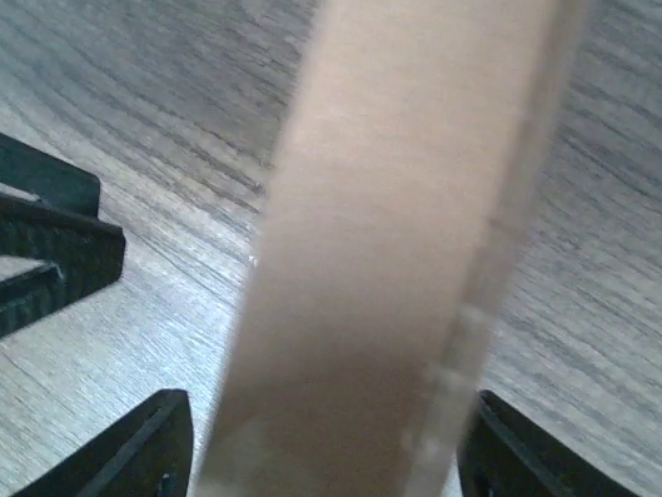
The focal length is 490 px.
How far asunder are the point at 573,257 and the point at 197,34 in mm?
172

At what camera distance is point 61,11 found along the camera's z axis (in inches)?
8.08

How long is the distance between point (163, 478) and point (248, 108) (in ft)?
0.495

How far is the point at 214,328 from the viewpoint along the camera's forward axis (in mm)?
205

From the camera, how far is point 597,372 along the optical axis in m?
0.185

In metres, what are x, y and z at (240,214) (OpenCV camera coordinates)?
(-0.037, -0.014, 0.200)

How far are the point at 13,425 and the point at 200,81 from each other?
0.594 feet

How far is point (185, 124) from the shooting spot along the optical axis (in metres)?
0.201

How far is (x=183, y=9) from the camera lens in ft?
0.648

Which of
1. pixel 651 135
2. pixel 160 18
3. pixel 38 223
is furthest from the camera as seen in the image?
pixel 160 18

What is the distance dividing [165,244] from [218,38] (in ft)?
0.290

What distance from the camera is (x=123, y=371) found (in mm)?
213

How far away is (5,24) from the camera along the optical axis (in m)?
0.209

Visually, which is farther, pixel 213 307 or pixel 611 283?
pixel 213 307

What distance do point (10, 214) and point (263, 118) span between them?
0.117 metres

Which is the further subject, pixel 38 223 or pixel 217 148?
pixel 217 148

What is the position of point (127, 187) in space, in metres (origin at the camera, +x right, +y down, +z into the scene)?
(-0.088, -0.026, 0.207)

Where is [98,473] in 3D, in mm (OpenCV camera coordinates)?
(-29, 28, 60)

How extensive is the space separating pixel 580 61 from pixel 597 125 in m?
0.024

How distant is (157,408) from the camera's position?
81 mm

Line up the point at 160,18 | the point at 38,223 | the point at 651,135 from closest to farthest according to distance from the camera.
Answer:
the point at 38,223 < the point at 651,135 < the point at 160,18

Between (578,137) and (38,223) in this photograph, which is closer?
(38,223)

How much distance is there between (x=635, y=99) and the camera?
0.578 ft
